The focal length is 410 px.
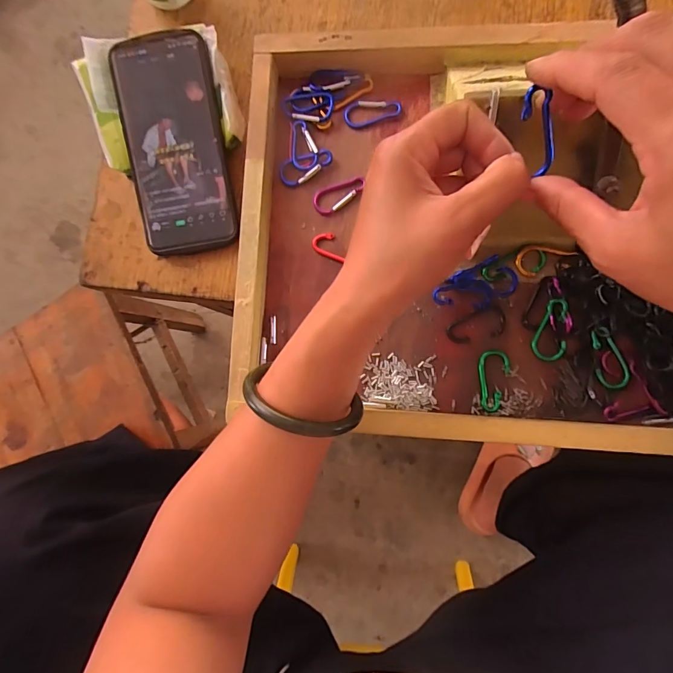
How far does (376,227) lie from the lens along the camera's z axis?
0.20 m

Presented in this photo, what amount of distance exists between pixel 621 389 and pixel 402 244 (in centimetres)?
20.4

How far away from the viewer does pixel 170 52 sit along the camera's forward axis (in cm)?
32.5

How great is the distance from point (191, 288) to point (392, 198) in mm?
212

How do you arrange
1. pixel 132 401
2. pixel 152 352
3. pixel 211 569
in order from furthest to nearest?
pixel 152 352
pixel 132 401
pixel 211 569

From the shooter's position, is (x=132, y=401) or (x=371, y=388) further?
(x=132, y=401)

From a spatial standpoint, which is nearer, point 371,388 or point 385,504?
point 371,388

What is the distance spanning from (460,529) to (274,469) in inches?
26.77

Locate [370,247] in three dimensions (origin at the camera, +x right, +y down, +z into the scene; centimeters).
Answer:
(1.7, -4.4, 20.3)

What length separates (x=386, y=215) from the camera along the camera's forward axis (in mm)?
201

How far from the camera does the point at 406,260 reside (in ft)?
0.63

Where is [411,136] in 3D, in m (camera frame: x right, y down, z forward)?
(0.037, -0.099, 0.201)

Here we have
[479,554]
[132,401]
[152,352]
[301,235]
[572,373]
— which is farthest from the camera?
[152,352]

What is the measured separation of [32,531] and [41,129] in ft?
3.53

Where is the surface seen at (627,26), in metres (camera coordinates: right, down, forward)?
(0.119, -0.127, 0.167)

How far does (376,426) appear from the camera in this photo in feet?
0.92

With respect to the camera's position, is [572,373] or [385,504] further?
[385,504]

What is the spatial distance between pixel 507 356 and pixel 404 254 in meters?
0.15

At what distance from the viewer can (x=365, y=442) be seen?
0.80 metres

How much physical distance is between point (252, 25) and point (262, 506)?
0.41 metres

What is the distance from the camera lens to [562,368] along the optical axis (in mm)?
293

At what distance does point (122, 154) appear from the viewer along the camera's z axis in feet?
1.10

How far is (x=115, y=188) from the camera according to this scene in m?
0.36
